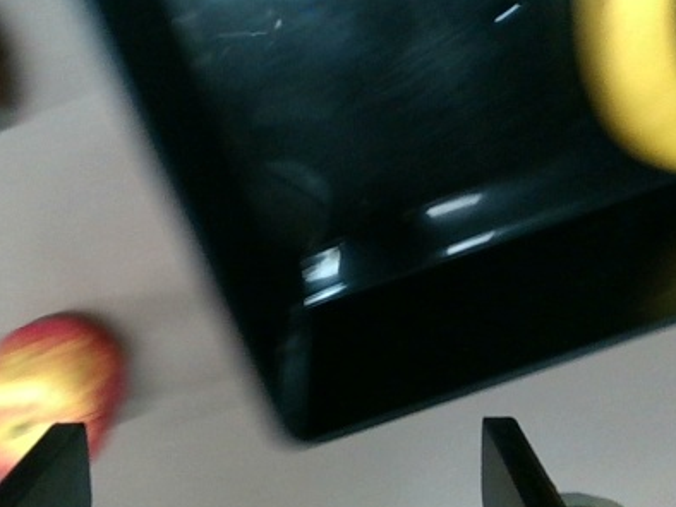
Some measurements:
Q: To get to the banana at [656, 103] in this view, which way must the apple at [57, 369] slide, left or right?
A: right
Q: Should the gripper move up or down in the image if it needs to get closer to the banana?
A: up
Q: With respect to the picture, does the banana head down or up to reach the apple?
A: down
